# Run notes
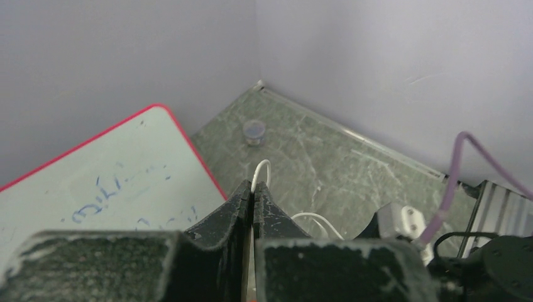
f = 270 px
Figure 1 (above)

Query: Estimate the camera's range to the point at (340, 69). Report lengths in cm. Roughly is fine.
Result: 71 centimetres
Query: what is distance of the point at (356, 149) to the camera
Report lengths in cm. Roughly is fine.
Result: 74 centimetres
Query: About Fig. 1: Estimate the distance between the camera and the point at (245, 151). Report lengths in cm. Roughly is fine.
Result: 75 centimetres
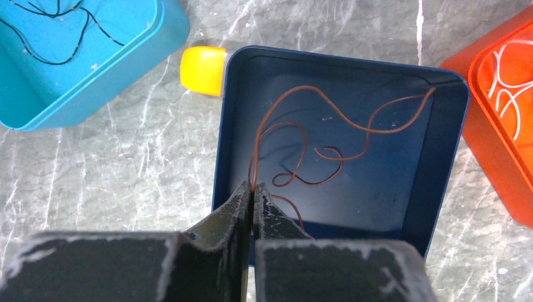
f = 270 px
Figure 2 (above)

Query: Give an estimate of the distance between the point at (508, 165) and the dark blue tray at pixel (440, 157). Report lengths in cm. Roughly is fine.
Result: 5 centimetres
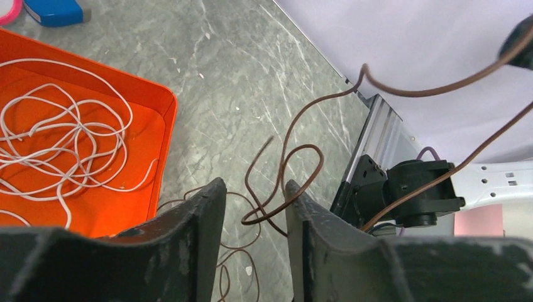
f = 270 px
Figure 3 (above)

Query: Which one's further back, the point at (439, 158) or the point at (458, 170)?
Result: the point at (439, 158)
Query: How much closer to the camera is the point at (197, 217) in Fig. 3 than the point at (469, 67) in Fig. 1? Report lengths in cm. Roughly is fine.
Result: 43 centimetres
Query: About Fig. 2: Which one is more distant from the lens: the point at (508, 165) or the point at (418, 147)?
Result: the point at (418, 147)
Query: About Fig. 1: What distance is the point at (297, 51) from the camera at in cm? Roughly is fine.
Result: 76 centimetres
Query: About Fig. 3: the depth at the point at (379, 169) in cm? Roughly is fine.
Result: 51 centimetres
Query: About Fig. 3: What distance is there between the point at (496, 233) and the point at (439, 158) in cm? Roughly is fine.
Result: 29 centimetres
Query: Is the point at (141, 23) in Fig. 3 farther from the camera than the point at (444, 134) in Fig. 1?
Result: no
